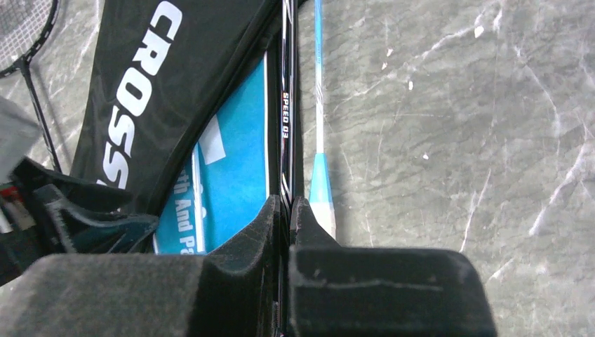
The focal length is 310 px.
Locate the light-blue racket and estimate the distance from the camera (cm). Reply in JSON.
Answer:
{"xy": [320, 175], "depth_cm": 26.9}

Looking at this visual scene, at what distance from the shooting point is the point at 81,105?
0.384 m

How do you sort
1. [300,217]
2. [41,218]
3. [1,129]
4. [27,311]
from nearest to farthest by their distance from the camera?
[27,311], [300,217], [1,129], [41,218]

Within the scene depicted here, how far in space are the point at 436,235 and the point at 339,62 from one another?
18.3cm

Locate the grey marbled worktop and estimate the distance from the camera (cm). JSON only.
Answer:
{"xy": [449, 126], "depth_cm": 26.4}

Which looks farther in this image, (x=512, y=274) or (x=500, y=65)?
(x=500, y=65)

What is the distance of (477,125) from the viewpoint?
259 mm

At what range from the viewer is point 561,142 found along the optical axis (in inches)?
9.47

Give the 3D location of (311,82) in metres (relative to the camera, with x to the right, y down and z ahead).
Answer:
(0.008, -0.085, 0.306)

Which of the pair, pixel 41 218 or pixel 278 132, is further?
pixel 278 132

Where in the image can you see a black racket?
(285,105)

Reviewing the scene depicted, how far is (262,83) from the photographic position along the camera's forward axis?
1.003 feet

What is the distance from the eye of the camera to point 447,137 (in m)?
0.264

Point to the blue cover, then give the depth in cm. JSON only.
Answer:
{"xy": [235, 154], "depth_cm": 29.9}

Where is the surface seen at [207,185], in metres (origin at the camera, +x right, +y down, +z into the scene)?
(-0.095, 0.019, 0.302)

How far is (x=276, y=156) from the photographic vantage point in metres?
0.290

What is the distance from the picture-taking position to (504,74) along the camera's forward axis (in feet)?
0.850

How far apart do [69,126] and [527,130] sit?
1.646 ft

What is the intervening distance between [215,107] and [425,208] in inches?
8.73

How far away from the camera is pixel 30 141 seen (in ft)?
0.539

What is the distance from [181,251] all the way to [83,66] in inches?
11.33
